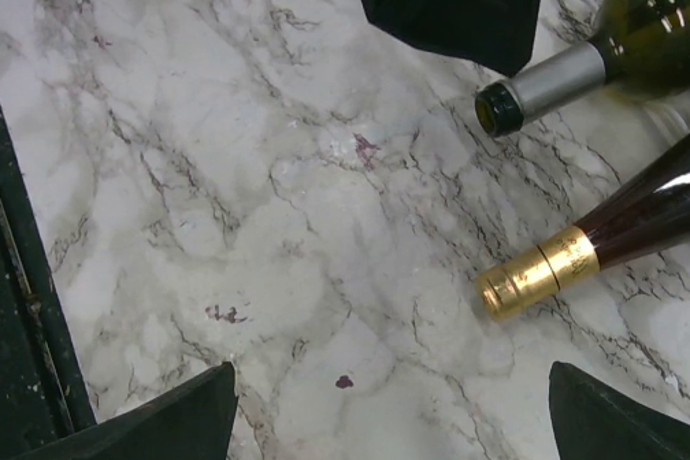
### To increase the gap between the bottle near <670, 30> and the gold foil by moving only the bottle near <670, 30>, do I sweep it left or right in the image?
right

### If a robot that mixes up left and right were told to grab the one on the right in this view, which of the bottle near <670, 30> or the gold foil would it grab?
the gold foil

